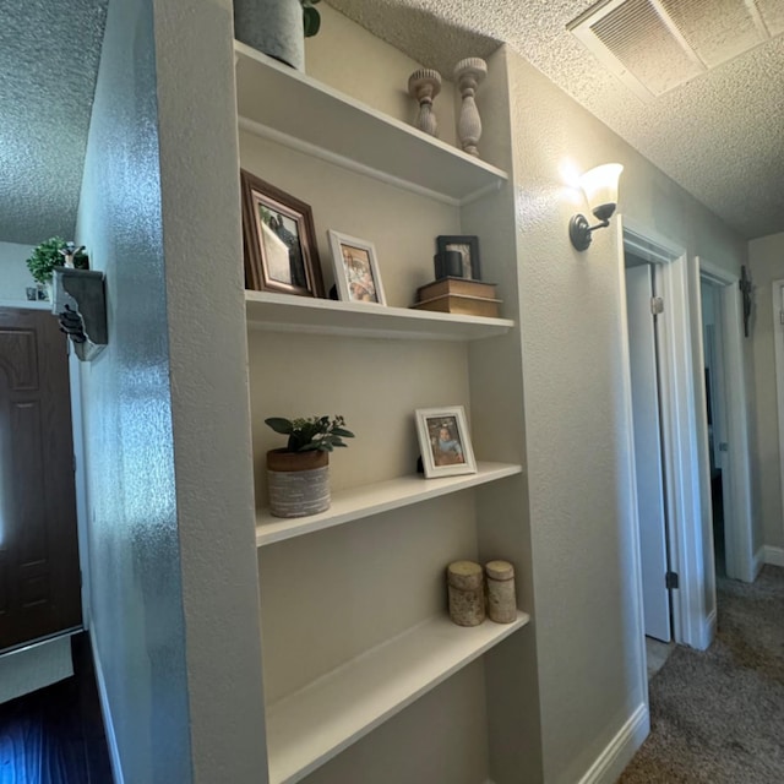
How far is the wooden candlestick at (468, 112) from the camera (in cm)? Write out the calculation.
Endpoints: (472, 57), (464, 151)
Actual span ≈ 29.1 cm
Apparent span = sqrt((472 - 464)^2 + (151 - 57)^2) = 94 px
Focal length ≈ 420 px
Depth = focal length * actual span / apparent span = 420 * 29.1 / 94 = 130.0 cm
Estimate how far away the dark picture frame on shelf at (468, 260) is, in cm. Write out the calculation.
Endpoints: (436, 249), (479, 249)
Actual span ≈ 14.0 cm
Apparent span = 479 - 436 = 43 px
Depth = focal length * actual span / apparent span = 420 * 14.0 / 43 = 136.7 cm
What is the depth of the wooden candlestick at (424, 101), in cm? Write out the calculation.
Endpoints: (427, 68), (421, 131)
Actual span ≈ 18.3 cm
Apparent span = sqrt((427 - 421)^2 + (131 - 68)^2) = 63 px
Depth = focal length * actual span / apparent span = 420 * 18.3 / 63 = 122.0 cm
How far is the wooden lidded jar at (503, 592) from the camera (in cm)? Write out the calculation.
Endpoints: (498, 559), (503, 624)
Actual span ≈ 19.4 cm
Apparent span = sqrt((503 - 498)^2 + (624 - 559)^2) = 65 px
Depth = focal length * actual span / apparent span = 420 * 19.4 / 65 = 125.4 cm
